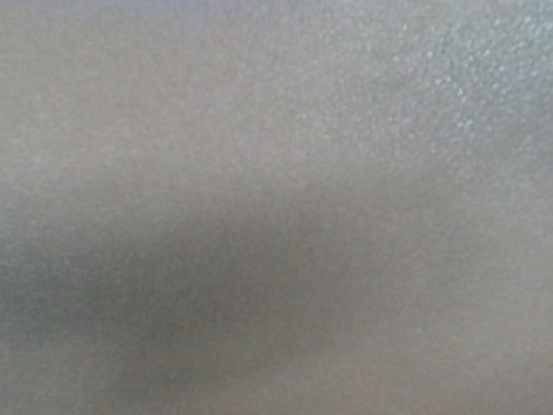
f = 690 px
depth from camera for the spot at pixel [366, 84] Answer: 13.3 cm
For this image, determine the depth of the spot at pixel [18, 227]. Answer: 13.7 cm
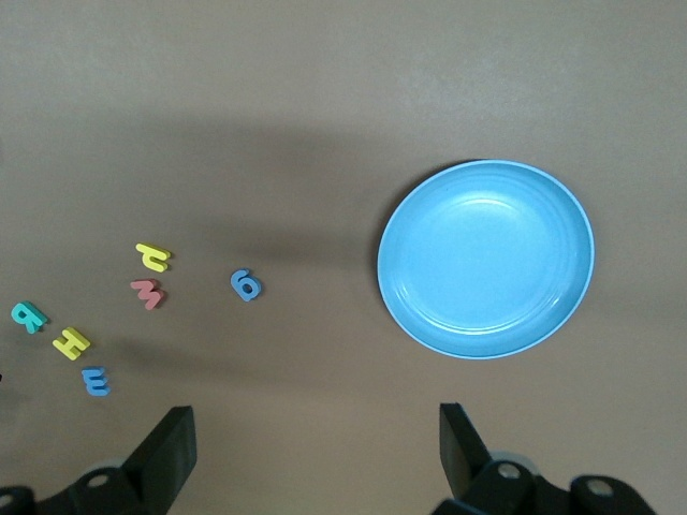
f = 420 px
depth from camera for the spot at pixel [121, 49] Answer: 37.7 cm
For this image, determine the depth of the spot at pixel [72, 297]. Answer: 46.5 cm
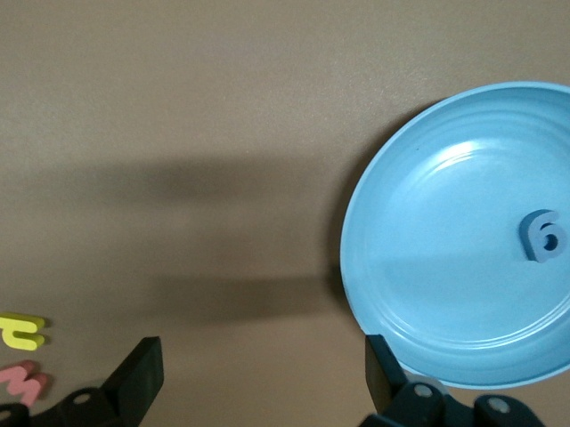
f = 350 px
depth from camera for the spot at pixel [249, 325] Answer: 25.0 cm
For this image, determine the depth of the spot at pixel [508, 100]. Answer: 20.0 cm
